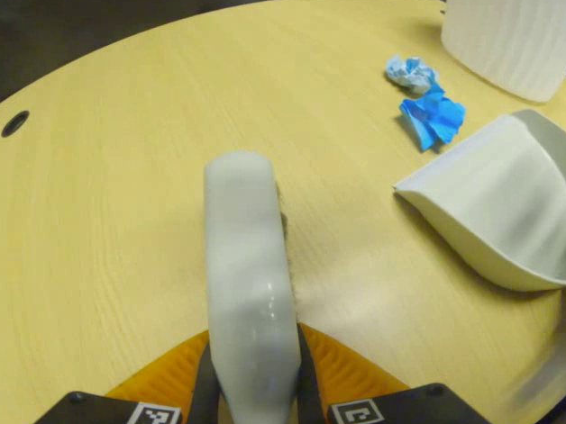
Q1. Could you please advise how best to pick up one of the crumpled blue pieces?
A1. Pinch it gently from above

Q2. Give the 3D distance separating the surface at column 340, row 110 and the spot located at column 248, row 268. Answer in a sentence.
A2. A string stretched from the surface at column 340, row 110 to the spot located at column 248, row 268 would measure 7.4 inches.

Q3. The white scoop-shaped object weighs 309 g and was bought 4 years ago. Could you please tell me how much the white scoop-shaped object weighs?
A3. The white scoop-shaped object weighs 309 g.

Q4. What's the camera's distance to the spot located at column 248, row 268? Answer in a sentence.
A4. In this image, the depth of the spot located at column 248, row 268 is roughly 4.7 inches.

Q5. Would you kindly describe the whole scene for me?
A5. A gripper with orange fingers is holding a long, smooth, pale grey object over a light wood-look table. To the right are two crumpled blue pieces, a white scoop-shaped object and part of a white ribbed container.

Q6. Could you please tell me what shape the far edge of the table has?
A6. A smooth, rounded curve

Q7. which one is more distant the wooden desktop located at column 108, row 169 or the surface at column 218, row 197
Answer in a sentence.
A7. As for the wooden desktop located at column 108, row 169 and the surface at column 218, row 197, the farther away is the wooden desktop located at column 108, row 169.

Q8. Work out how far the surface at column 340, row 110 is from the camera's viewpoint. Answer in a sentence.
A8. Seen from the camera, the surface at column 340, row 110 lies at a depth of 9.4 inches.

